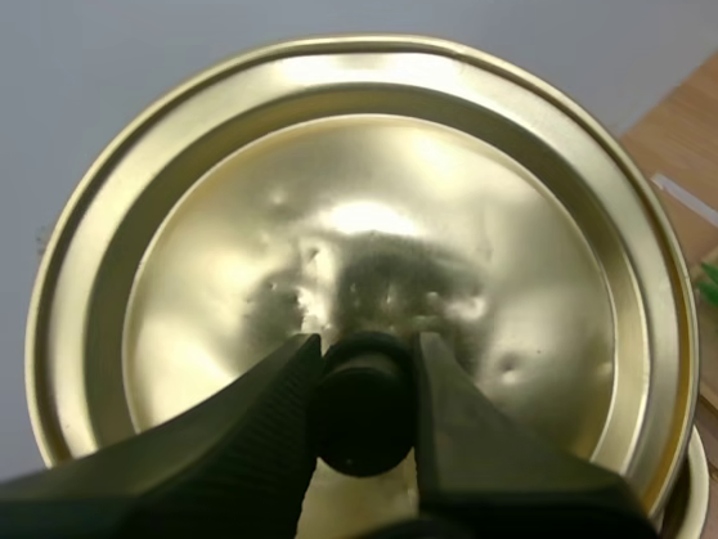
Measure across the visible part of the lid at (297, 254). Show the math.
True size: about 16.3 cm
Edges: (54, 234), (689, 288)
Size in pixels = sqrt((689 - 54)^2 + (288 - 234)^2) = 637 px
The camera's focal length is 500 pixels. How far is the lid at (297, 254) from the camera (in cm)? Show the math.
Distance = focal length * true size / size in pixels = 500 * 16.3 / 637 = 12.8 cm
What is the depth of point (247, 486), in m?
0.079
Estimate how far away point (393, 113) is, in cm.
13.5
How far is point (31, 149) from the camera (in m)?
0.208
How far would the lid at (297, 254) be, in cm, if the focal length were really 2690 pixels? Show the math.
Distance = focal length * true size / size in pixels = 2690 * 16.3 / 637 = 68.8 cm
